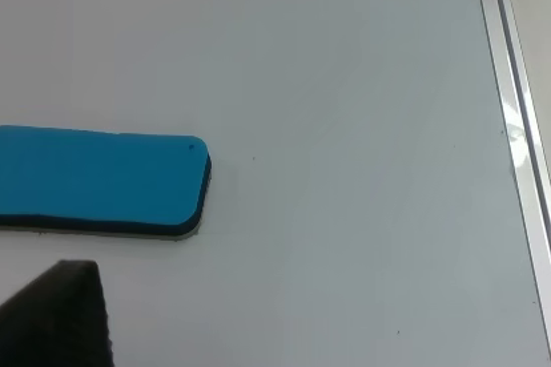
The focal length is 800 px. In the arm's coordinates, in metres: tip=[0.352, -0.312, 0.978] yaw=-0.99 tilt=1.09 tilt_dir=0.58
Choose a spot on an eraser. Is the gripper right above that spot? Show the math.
Eraser: at (84, 181)
Spot straight below the gripper: below the picture
Gap right in the picture ≈ -0.135 m
Gap up in the picture ≈ 0.173 m
Picture right, in the arm's axes = (cos(yaw), sin(yaw)) = (cos(-0.99), sin(-0.99)) = (0.549, -0.836)
Picture up, in the arm's axes = (-sin(yaw), cos(yaw)) = (0.836, 0.549)
Move = gap right × picture right + gap up × picture up = -0.135 × (0.549, -0.836) + 0.173 × (0.836, 0.549) = (0.071, 0.208) m
Target = tip + move = (0.352, -0.312) + (0.071, 0.208) = (0.423, -0.104) m
Length of the move = √(0.071² + 0.208²) = 0.220 m
Lined up (within 0.02 m)? 0.220 ≥ 0.02, so no
